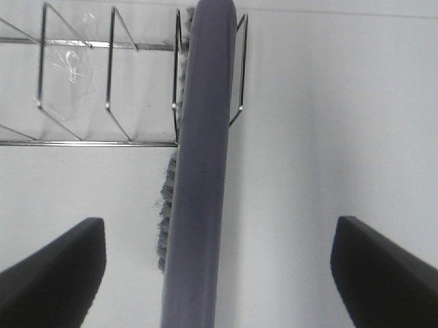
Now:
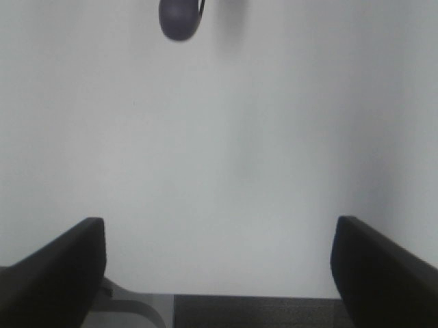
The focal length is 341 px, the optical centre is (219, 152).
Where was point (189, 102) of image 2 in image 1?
out of view
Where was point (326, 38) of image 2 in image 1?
out of view
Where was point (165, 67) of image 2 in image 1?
out of view
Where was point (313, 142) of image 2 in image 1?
out of view
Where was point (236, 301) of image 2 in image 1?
out of view
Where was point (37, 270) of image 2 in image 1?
on the gripper
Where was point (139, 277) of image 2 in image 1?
out of view
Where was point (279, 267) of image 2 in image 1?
out of view
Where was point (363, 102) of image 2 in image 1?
out of view
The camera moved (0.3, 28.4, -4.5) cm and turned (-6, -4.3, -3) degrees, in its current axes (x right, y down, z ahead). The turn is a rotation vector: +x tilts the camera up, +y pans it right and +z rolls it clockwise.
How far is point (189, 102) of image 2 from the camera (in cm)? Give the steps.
Same point in image 1: out of view, so can't triangulate
Estimated depth ≈ 34.9 cm
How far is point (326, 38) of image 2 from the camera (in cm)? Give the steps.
Same point in image 1: out of view, so can't triangulate
Estimated depth ≈ 35.4 cm
